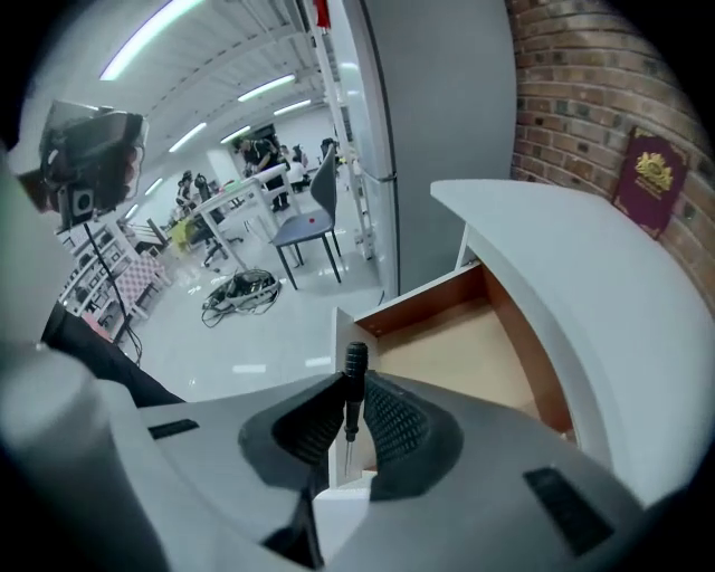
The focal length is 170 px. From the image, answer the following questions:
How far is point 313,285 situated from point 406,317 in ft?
3.141

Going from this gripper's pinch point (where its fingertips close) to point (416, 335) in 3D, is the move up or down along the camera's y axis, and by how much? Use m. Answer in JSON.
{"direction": "down", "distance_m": 0.055}

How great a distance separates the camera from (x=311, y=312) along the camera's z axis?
1051 mm

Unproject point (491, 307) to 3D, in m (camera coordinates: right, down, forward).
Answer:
(0.268, 0.040, 0.283)

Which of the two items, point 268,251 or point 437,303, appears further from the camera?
point 268,251

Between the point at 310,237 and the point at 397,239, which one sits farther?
the point at 310,237

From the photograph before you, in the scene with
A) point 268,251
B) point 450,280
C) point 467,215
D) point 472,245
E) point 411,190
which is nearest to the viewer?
point 467,215

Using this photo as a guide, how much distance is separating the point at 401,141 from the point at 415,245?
37.8cm

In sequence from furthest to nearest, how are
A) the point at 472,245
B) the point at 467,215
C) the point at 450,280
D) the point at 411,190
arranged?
1. the point at 411,190
2. the point at 450,280
3. the point at 472,245
4. the point at 467,215

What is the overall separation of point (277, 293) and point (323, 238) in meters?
0.615

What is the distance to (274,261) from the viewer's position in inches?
61.45

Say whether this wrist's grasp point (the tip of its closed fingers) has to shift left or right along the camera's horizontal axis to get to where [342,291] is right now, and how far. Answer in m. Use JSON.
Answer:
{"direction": "left", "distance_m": 0.088}

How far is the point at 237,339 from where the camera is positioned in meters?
0.996

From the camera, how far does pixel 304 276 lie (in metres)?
1.302

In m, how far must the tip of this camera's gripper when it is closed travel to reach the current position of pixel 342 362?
0.192

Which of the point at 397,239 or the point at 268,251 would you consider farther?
the point at 268,251

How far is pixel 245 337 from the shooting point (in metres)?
0.992

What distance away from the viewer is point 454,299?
317mm

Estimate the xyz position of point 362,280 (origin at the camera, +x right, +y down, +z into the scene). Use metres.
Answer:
(0.041, -0.048, 1.149)

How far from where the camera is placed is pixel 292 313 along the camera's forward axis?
1069 mm

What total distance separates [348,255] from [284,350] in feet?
2.849

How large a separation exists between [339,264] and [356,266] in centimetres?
15.6

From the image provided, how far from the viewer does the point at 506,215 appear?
0.446ft

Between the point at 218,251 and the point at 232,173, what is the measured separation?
3.701 m

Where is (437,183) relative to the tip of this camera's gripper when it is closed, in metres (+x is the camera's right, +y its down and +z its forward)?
(0.119, -0.197, 0.091)

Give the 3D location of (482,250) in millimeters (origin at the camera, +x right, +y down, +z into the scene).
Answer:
(177, -52, 202)

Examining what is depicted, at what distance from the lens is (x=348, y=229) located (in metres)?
1.684
